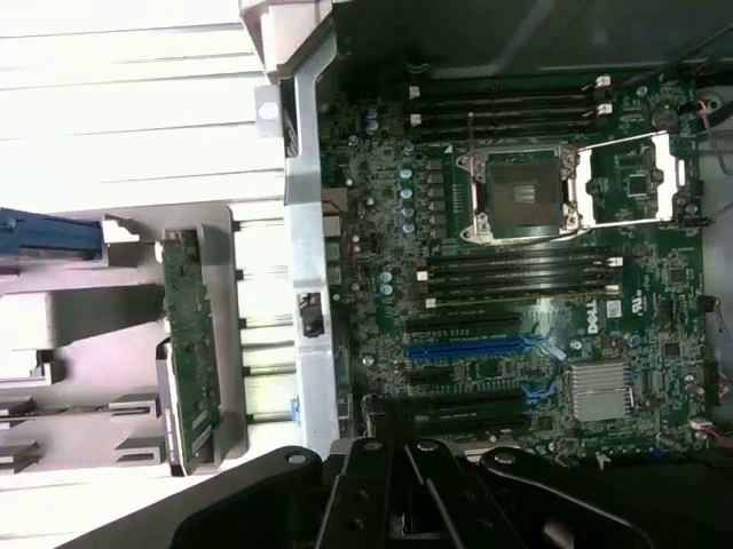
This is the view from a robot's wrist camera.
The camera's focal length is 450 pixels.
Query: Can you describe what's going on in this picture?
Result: A camera looks down into an open computer case with a green Dell motherboard, showing memory slots, expansion slots and a silver heatsink. To the left, a separate green circuit board stands in a grey holder on a pale ridged surface. Dark gripper parts reach in from the bottom edge.
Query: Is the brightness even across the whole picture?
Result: No, the left side is very bright and washed out, while the inside of the computer case is much darker.
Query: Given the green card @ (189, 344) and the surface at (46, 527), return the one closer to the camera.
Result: The green card @ (189, 344)
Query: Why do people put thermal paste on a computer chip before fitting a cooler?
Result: It fills tiny air gaps between the chip and the cooler so heat moves away more easily.
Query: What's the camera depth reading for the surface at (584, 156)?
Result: 33.8 cm
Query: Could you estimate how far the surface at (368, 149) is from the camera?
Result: 34.5 cm
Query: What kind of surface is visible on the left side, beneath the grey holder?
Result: A pale, ridged or slatted surface
